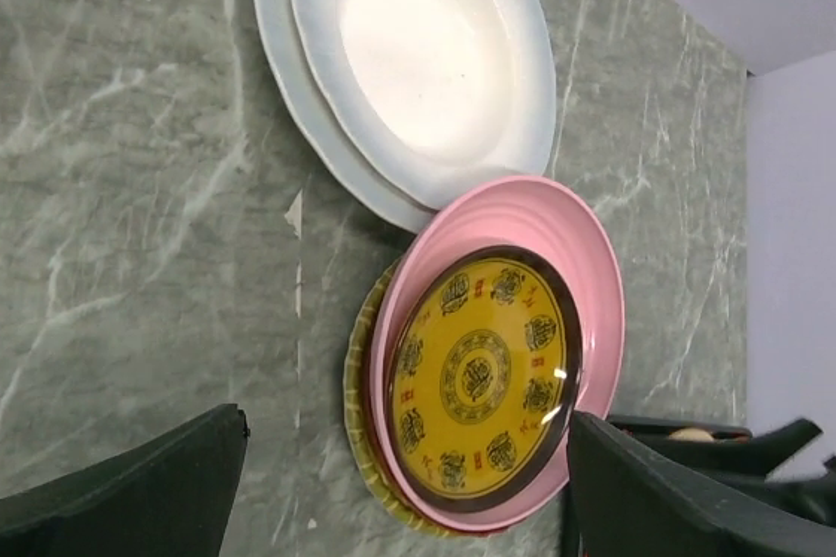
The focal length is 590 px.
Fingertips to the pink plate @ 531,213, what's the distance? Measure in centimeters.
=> Something like 21.8 centimeters.
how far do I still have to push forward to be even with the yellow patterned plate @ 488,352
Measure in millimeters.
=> Something like 134 millimeters.
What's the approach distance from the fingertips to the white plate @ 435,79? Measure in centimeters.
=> 25.8 centimeters in the pointing direction.
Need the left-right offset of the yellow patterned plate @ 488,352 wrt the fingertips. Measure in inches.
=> 1.5 inches right.
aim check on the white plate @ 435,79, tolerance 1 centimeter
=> No
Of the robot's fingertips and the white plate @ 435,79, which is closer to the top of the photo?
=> The white plate @ 435,79 is nearer the top of the photo than the robot's fingertips.
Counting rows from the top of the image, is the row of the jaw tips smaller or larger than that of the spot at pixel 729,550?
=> The row number is smaller for the jaw tips.
